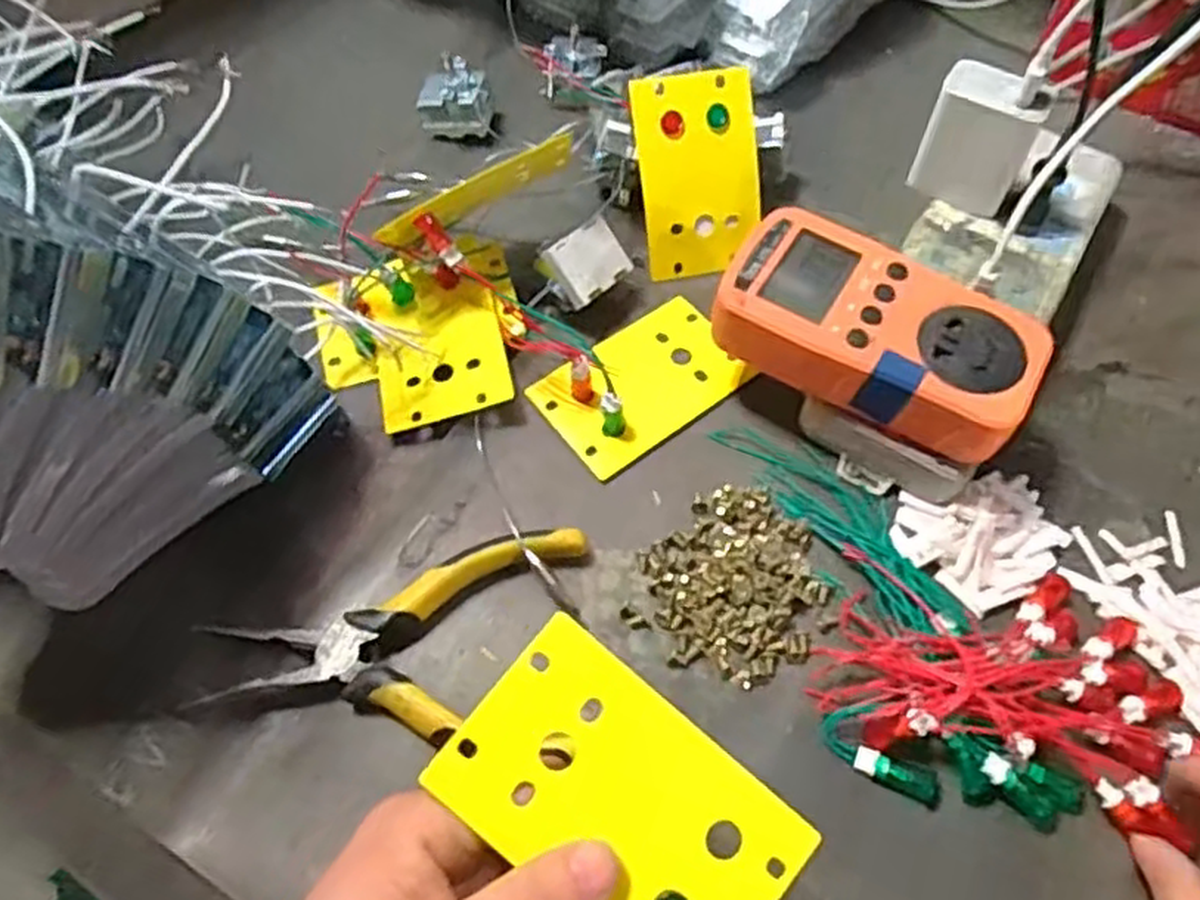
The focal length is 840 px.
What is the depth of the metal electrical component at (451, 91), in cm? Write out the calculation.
Endpoints: (455, 54), (455, 141)
Actual span: about 4.8 cm
Span in pixels = 141 - 54 = 87 px
Depth = focal length * actual span / span in pixels = 840 * 4.8 / 87 = 46.3 cm
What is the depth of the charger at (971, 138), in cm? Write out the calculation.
Endpoints: (1006, 71), (954, 208)
Actual span: about 7.0 cm
Span in pixels = sqrt((1006 - 954)^2 + (208 - 71)^2) = 147 px
Depth = focal length * actual span / span in pixels = 840 * 7.0 / 147 = 40.0 cm
